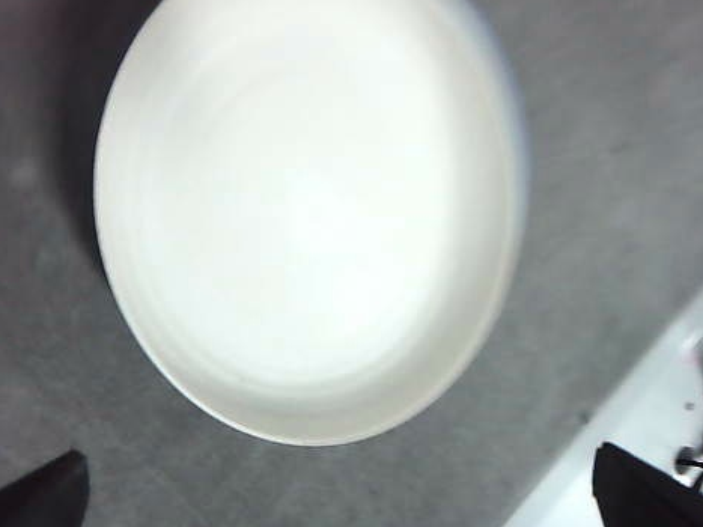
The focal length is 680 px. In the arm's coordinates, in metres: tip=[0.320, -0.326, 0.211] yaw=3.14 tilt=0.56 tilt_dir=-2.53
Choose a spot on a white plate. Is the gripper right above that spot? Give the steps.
White plate: pixel (309, 190)
Spot straight below the gripper: (161, 363)
Error right in the image ≈ 0.072 m
Error up in the image ≈ 0.072 m
Image right, in the arm's axes = (cos(yaw), sin(yaw)) = (cos(3.14), sin(3.14)) = (-1.000, 0.002)
Image up, in the arm's axes = (-sin(yaw), cos(yaw)) = (-0.002, -1.000)
Move = error right × image right + error up × image up = 0.072 × (-1.000, 0.002) + 0.072 × (-0.002, -1.000) = (-0.072, -0.072) m
New position = tip + move = (0.320, -0.326) + (-0.072, -0.072) = (0.248, -0.398) m
Distance to move = √((-0.072)² + (-0.072)²) = 0.102 m
Lined up (within 0.02 m)? 0.102 ≥ 0.02, so no
